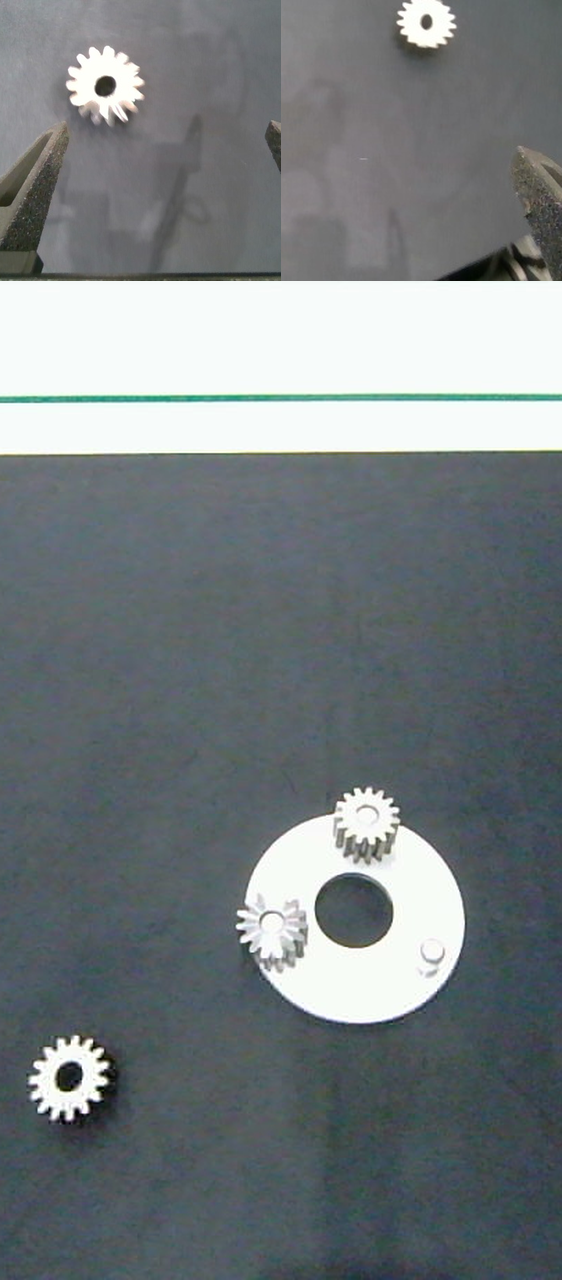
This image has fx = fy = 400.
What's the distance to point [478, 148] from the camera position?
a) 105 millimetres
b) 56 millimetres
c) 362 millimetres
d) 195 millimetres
c) 362 millimetres
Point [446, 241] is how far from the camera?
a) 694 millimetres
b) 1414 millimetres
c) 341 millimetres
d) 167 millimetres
c) 341 millimetres
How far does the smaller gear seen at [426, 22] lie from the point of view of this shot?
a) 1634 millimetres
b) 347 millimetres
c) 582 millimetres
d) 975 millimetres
b) 347 millimetres
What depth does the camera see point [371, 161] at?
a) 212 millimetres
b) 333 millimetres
b) 333 millimetres
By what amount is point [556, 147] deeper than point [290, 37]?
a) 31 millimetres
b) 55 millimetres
b) 55 millimetres
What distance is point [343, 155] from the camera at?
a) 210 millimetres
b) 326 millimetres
b) 326 millimetres
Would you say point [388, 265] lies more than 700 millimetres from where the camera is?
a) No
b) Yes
a) No
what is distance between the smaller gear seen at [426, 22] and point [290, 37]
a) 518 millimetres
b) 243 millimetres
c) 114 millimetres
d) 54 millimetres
c) 114 millimetres
